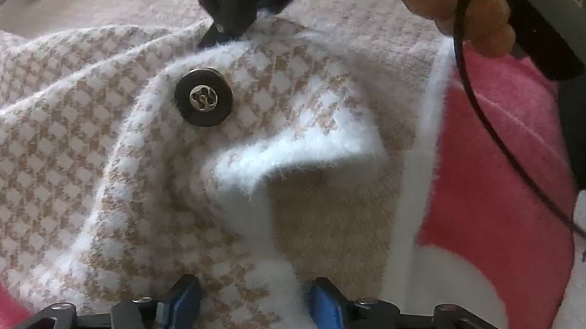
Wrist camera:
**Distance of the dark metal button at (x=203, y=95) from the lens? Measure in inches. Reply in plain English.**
The camera is separated from the dark metal button at (x=203, y=95) by 6.1 inches.

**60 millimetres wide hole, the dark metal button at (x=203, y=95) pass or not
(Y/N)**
Y.

